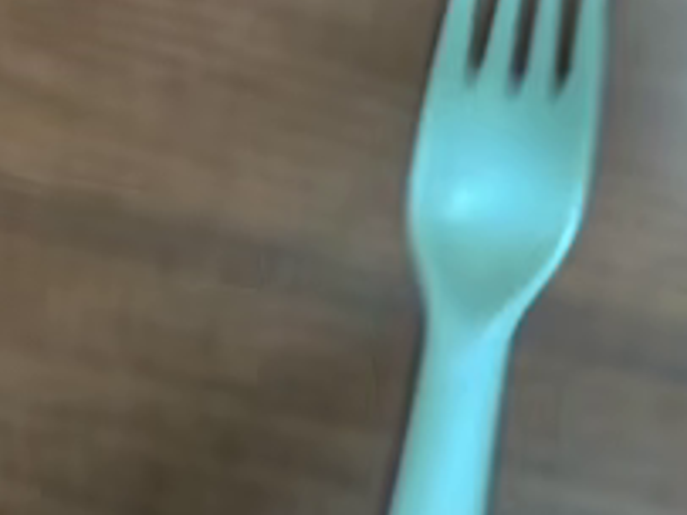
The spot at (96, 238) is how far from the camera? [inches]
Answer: It's roughly 7.1 inches from the lens.
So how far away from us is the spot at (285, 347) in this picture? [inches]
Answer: Depth: 6.9 inches.
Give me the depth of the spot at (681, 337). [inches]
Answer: Close to 6.3 inches.
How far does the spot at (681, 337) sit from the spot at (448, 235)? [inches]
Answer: Straight line: 1.5 inches.
